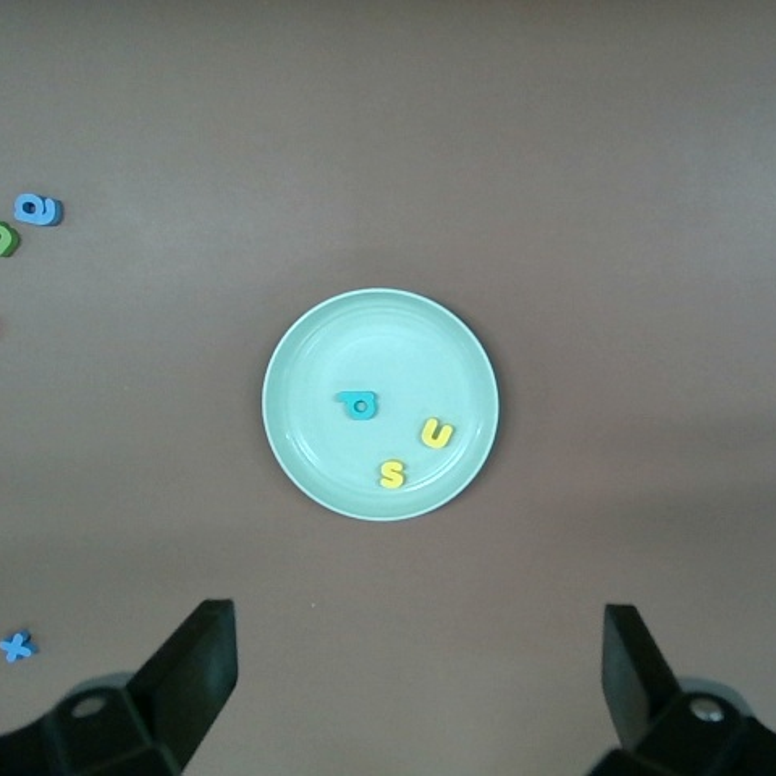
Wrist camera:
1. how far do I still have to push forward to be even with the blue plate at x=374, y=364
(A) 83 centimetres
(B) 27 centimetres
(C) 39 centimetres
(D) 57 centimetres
(C) 39 centimetres
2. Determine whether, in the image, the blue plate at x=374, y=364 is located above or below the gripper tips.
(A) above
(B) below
(A) above
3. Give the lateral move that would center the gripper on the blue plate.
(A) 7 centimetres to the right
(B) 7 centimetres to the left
(B) 7 centimetres to the left
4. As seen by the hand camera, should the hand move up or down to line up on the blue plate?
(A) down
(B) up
(B) up
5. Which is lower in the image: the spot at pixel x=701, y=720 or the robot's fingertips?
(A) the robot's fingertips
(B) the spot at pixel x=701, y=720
(B) the spot at pixel x=701, y=720
